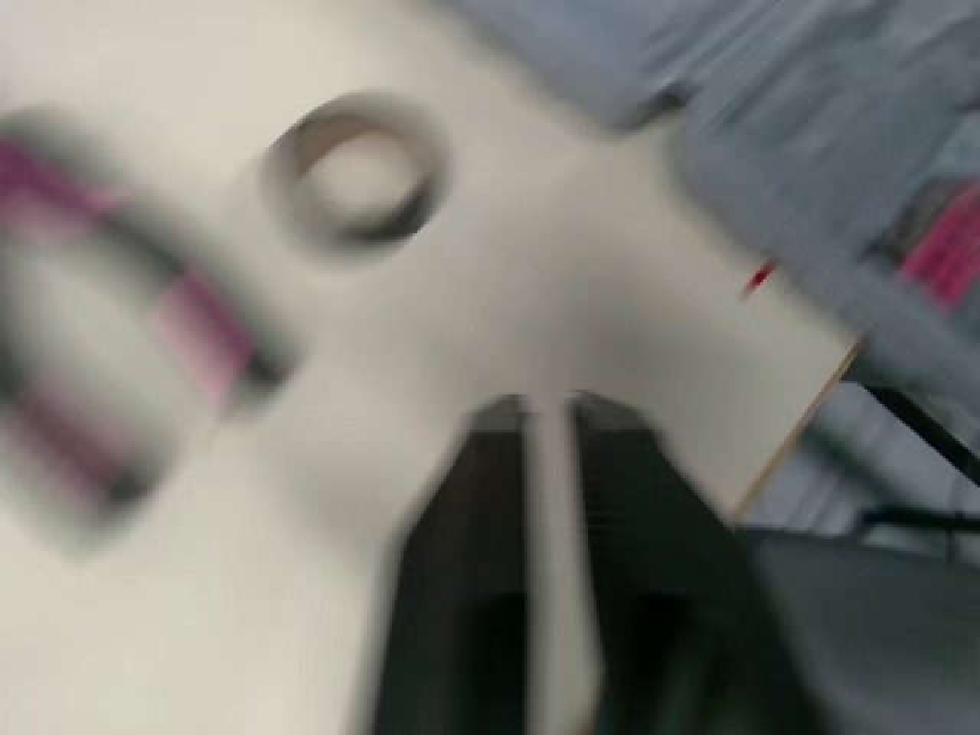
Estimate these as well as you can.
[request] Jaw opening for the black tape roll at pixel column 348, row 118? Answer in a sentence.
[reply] The black tape roll at pixel column 348, row 118 is roughly 4.7 centimeters across.
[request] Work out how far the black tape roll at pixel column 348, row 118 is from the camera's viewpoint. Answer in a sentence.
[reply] In camera coordinates, the black tape roll at pixel column 348, row 118 has a depth of 17.4 centimeters.
